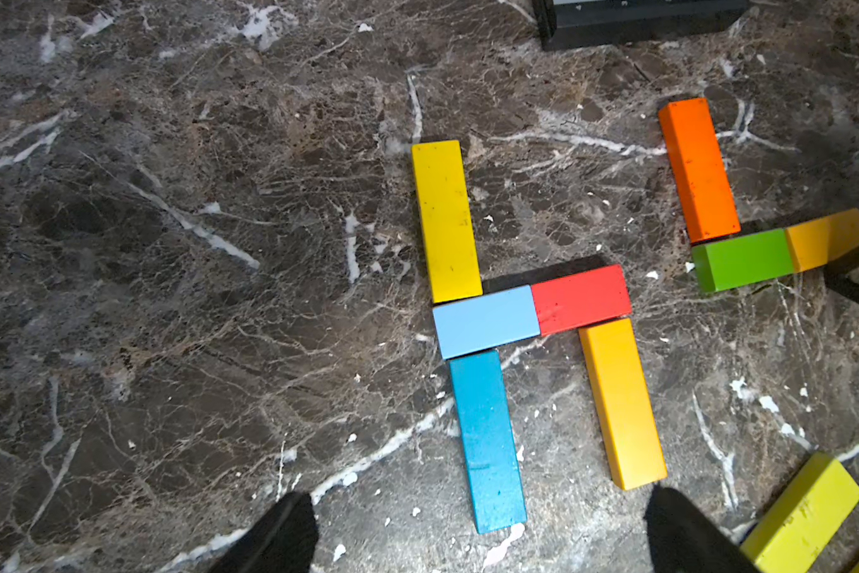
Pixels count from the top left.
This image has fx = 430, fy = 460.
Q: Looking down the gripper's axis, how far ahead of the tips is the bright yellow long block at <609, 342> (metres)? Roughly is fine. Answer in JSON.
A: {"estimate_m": 0.15}
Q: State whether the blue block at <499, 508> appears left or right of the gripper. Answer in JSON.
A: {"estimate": "right"}
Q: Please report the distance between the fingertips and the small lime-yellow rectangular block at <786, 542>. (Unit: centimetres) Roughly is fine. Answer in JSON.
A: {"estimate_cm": 27}
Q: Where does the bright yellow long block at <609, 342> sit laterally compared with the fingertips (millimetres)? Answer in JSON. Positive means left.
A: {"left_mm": -81}
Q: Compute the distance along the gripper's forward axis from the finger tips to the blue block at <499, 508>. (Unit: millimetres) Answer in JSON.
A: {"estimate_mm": 92}
